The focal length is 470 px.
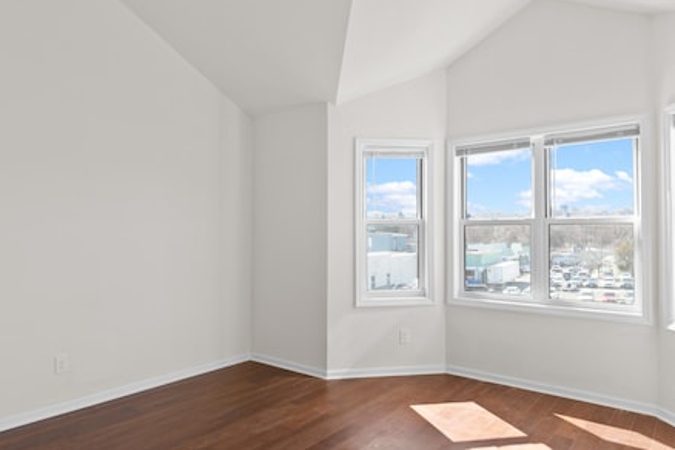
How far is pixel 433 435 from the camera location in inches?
112

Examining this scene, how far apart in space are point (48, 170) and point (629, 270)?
4175mm

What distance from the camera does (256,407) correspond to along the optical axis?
134 inches

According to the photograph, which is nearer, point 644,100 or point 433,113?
point 644,100

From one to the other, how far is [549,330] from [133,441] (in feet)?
9.78

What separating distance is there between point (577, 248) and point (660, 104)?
1163 millimetres

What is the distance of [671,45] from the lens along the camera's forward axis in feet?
9.55

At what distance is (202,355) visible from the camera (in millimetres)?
4317

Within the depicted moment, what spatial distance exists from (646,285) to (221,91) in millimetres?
3861

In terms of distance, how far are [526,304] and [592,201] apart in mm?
951

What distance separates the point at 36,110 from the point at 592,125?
12.9 ft

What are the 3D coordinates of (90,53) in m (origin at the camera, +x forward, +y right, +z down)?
(3.58, -1.83, -1.28)

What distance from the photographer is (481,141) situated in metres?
3.88

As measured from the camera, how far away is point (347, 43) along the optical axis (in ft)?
10.8

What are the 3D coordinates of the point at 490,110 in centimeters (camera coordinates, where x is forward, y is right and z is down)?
(384, 130, -97)

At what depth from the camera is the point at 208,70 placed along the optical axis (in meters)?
4.20

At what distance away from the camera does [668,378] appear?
2973 mm

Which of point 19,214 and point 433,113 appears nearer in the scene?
point 19,214

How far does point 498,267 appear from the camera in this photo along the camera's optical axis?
3904 millimetres

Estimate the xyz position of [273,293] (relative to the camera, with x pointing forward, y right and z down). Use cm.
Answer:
(448, -60, 65)

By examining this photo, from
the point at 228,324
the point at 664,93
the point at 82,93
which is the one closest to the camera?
the point at 664,93

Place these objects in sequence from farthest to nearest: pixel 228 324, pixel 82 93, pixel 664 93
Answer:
pixel 228 324, pixel 82 93, pixel 664 93

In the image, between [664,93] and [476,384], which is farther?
[476,384]
